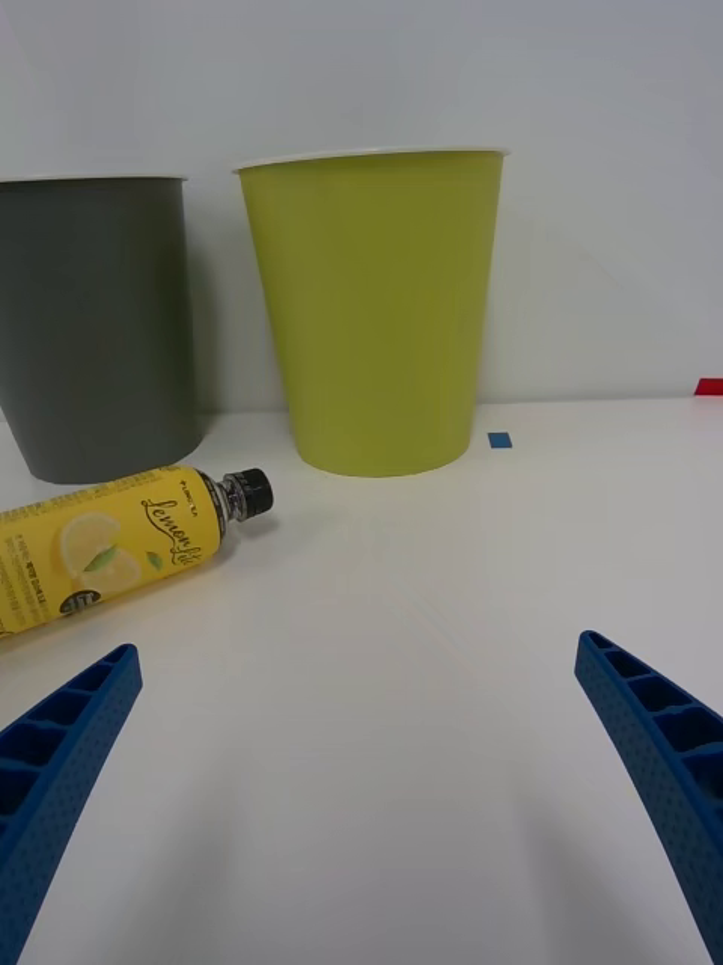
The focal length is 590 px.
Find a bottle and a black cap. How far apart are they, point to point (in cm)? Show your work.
Bottle: pixel (48, 561), depth ~ 30.0 cm
Black cap: pixel (256, 490), depth ~ 38.0 cm
Difference in the image plane ~ 10.0 cm
Depth difference = 38.0 - 30.0 = 8.0 cm
Distance = sqrt(difference in the image plane**2 + depth difference**2) = sqrt(10.0**2 + 8.0**2) = 12.8 cm
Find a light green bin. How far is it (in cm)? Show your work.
Position in the image: (375, 299)
Edge pixels: (370, 152), (384, 475)
Span in the image = sqrt((384 - 370)**2 + (475 - 152)**2) = 323 px
True span ~ 22.8 cm
Depth = focal length * true span / span in the image = 590 * 22.8 / 323 = 41.6 cm
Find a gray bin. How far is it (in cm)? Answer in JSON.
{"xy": [97, 347], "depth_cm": 45.6}
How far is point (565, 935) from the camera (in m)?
0.18
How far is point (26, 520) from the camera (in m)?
0.30
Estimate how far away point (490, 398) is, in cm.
63.3
